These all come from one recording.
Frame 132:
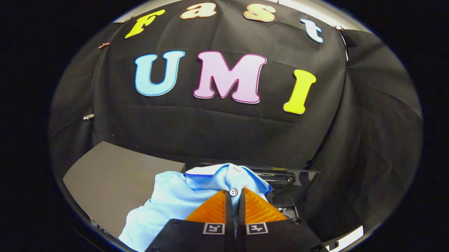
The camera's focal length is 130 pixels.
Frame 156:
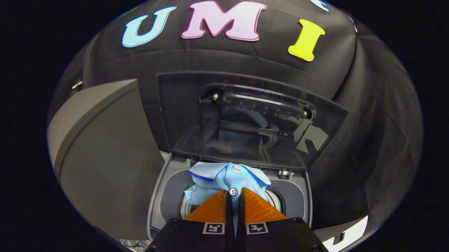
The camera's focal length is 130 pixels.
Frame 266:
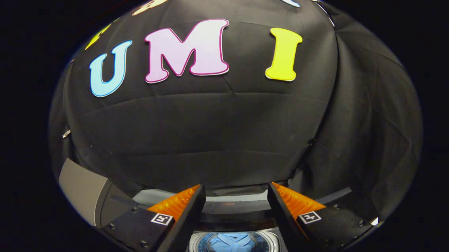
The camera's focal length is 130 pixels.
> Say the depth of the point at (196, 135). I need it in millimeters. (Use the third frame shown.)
573 mm.
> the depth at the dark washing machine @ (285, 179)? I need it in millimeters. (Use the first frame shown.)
294 mm.
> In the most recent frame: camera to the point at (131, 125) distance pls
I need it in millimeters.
507 mm.
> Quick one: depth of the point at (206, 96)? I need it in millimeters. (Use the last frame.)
481 mm.
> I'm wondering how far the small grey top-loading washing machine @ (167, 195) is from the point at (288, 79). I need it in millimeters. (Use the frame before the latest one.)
702 mm.
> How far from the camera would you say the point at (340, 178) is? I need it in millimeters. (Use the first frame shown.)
439 mm.
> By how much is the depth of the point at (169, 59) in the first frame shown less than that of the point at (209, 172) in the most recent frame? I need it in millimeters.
183 mm.
